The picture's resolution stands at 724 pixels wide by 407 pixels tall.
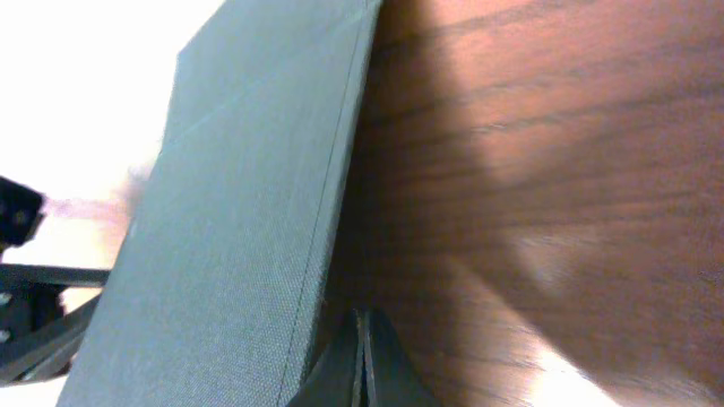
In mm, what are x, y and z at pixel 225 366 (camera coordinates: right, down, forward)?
(-41, 51, 112)

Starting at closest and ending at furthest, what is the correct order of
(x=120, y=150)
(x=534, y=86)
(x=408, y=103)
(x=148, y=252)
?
(x=534, y=86), (x=408, y=103), (x=148, y=252), (x=120, y=150)

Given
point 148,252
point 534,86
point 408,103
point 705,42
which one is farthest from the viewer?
point 148,252

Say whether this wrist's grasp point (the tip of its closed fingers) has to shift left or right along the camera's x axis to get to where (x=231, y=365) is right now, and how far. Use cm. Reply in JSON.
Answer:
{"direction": "left", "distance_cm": 3.8}

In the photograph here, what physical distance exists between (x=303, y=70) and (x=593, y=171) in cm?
10.8

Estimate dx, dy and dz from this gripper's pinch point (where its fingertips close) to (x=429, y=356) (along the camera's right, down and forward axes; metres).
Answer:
(0.024, 0.017, 0.029)

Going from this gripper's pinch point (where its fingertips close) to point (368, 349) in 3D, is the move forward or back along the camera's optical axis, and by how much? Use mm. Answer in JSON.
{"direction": "back", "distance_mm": 22}

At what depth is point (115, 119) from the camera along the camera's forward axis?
0.395m

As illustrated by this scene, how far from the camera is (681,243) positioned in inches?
3.13

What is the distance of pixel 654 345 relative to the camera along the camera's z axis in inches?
3.25

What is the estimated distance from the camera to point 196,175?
18.5 cm

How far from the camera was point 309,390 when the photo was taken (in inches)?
2.37

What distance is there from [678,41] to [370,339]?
0.094m

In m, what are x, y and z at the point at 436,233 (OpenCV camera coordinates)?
(0.026, 0.011, 0.122)

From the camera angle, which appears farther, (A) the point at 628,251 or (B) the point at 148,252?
(B) the point at 148,252

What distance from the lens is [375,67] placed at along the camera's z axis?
0.141 meters

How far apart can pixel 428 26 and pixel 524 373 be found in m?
0.113

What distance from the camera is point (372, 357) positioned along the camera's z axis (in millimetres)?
69

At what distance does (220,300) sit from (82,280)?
6.05 inches

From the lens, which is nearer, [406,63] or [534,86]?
[534,86]

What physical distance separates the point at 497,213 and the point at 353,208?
0.059 metres

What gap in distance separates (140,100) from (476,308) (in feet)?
1.157

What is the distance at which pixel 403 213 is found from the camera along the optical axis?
13.2 cm

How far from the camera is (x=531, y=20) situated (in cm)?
10.2

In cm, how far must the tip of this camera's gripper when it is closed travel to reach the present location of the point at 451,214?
4.9

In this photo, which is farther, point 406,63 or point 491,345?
point 406,63

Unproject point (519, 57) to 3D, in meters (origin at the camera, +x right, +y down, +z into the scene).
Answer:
(0.046, -0.041, 0.104)
